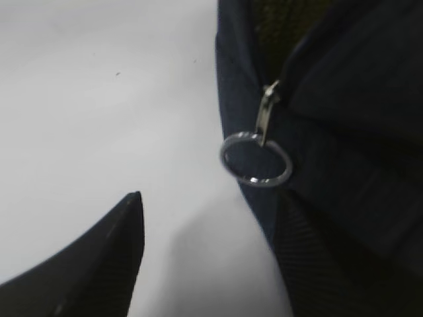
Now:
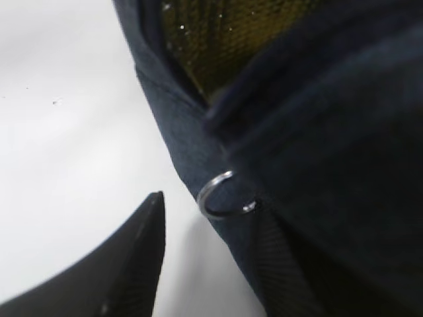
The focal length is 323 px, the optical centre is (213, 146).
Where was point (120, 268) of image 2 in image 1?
on the gripper
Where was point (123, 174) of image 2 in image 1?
[172, 148]
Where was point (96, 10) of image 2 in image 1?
out of view
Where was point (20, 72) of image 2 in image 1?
[88, 43]
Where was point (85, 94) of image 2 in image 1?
[145, 71]
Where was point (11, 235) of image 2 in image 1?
[67, 184]
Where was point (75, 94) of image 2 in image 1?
[135, 71]
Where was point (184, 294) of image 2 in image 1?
[215, 262]
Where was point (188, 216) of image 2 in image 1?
[226, 195]
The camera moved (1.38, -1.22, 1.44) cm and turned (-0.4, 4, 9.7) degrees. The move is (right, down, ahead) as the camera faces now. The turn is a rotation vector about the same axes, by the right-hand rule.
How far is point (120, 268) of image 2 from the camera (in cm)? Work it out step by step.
Match in image 1: it moves with the camera, so can't triangulate
Depth ≈ 7.2 cm
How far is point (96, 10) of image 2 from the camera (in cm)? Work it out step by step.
Match in image 1: out of view, so can't triangulate
Depth ≈ 33.9 cm
